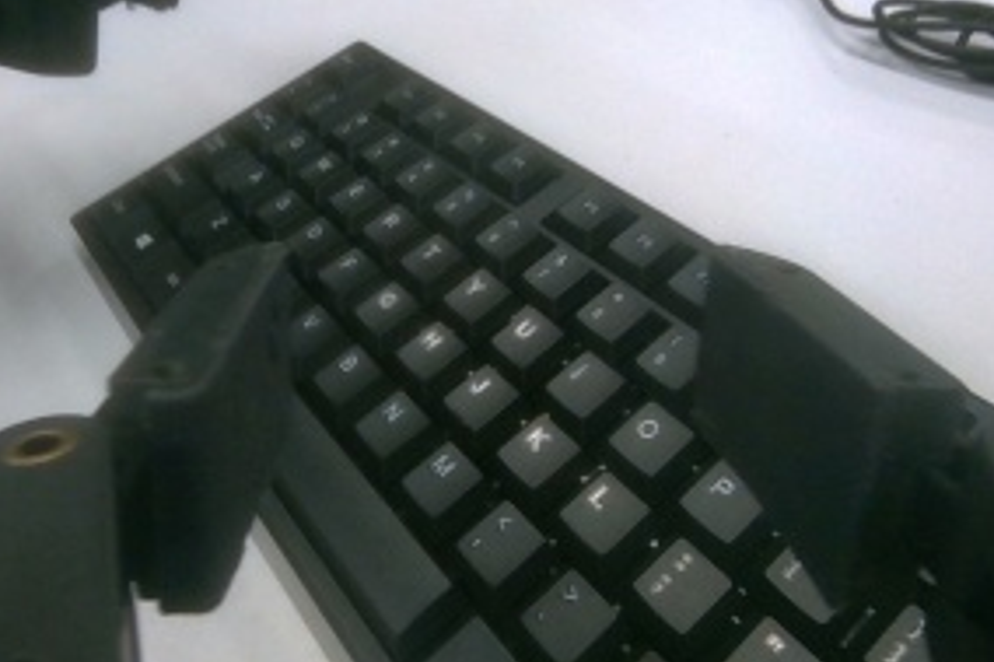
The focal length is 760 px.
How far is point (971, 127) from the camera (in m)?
0.233
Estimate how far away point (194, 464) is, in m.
0.068
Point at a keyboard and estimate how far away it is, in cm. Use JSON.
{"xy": [512, 516], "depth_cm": 15.4}
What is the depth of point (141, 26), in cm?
38.3
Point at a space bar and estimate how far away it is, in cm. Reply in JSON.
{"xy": [397, 586], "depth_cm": 15.0}
